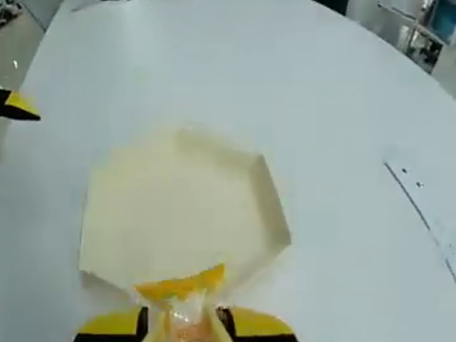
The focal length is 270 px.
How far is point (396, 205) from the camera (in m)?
0.293
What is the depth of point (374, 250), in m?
0.259
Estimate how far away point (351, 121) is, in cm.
39.5
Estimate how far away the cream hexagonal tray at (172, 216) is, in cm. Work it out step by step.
True size ≈ 20.3 cm
Edges: (84, 213), (280, 202)
Size in pixels = sqrt((280 - 84)^2 + (213 - 202)^2) = 196 px
Distance = focal length * true size / size in pixels = 270 * 20.3 / 196 = 28.0 cm
